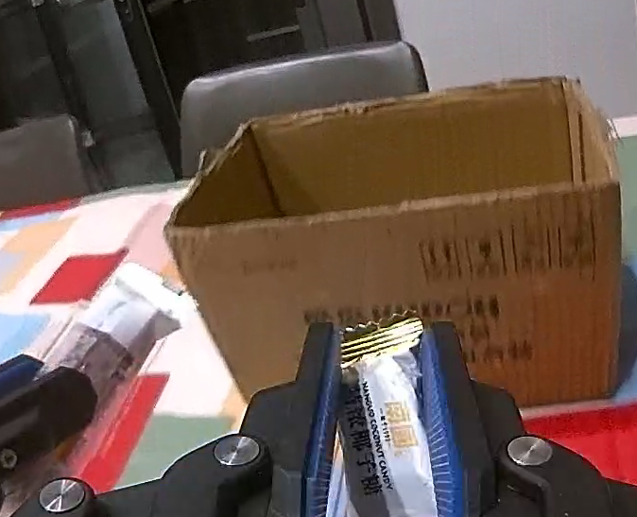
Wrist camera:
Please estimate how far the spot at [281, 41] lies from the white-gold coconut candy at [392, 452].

The direct distance between the spot at [281, 41] and the white-gold coconut candy at [392, 452] works out to 3.494m.

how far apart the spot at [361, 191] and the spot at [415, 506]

Taking depth into account, the spot at [361, 191] and the spot at [415, 506] are 0.330m apart.

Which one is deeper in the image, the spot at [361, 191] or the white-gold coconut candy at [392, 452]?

In terms of distance to the camera, between the white-gold coconut candy at [392, 452] and the spot at [361, 191] the larger belongs to the spot at [361, 191].

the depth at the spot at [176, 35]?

The depth of the spot at [176, 35] is 3.336m.

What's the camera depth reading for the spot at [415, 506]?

In camera coordinates, the spot at [415, 506] has a depth of 0.107m.

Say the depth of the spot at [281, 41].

Measured from the camera, the spot at [281, 41] is 3.332m away.

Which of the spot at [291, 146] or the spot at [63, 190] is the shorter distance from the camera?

Measured from the camera, the closer of the spot at [291, 146] and the spot at [63, 190] is the spot at [291, 146].

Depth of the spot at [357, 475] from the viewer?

The camera is separated from the spot at [357, 475] by 0.112m.

